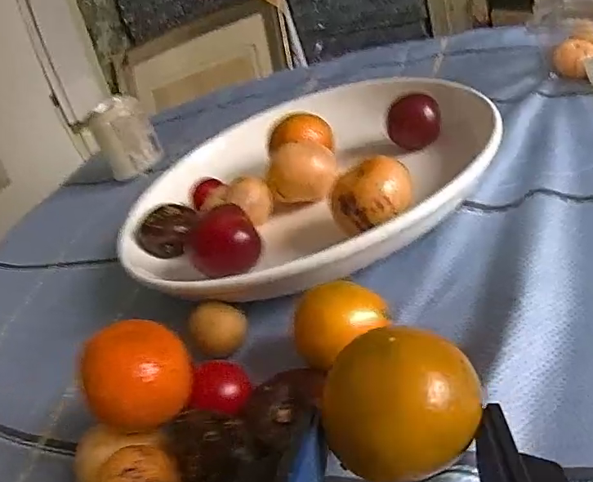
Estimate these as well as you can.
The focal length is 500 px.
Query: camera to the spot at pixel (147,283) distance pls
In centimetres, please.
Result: 25.5 cm
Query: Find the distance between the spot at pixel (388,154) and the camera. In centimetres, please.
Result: 34.1 cm
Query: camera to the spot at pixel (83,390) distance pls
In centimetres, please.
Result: 17.3 cm
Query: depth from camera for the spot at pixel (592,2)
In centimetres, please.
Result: 35.6 cm
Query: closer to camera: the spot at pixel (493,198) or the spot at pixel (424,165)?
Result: The spot at pixel (493,198)
